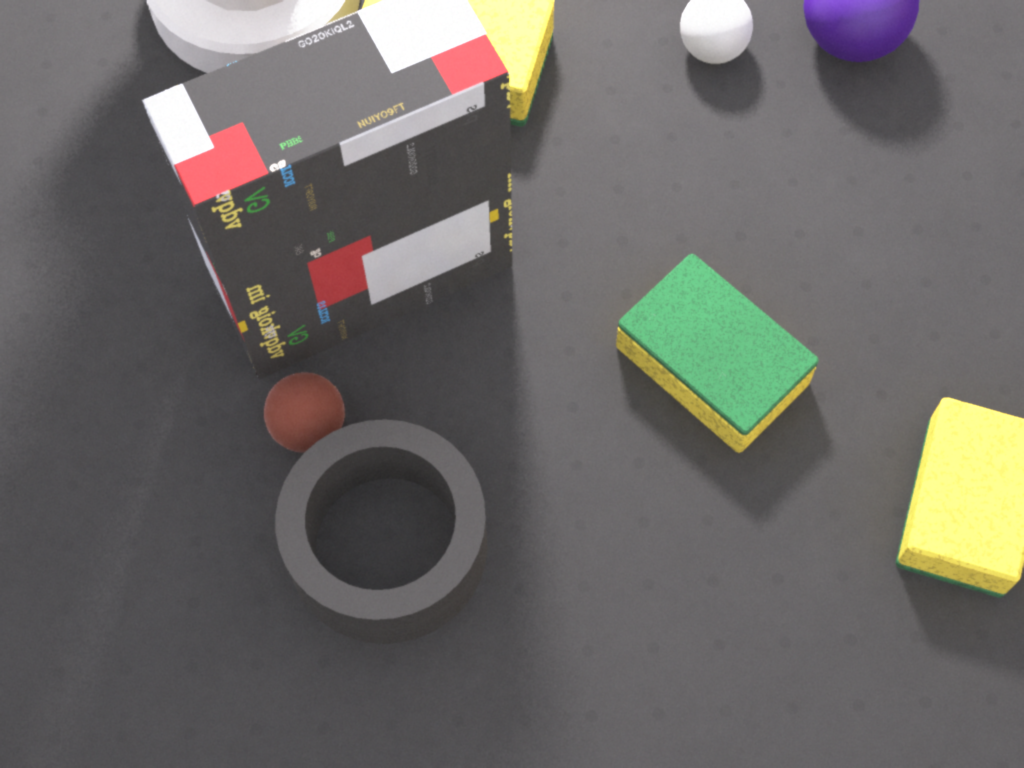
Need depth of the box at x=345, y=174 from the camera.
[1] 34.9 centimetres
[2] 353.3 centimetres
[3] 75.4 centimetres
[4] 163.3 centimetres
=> [3]
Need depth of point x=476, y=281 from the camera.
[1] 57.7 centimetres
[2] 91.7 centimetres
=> [2]
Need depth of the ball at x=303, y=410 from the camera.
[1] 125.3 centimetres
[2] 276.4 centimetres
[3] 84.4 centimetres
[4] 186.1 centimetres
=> [3]
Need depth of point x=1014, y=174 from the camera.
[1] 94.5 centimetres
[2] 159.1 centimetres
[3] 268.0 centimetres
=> [1]
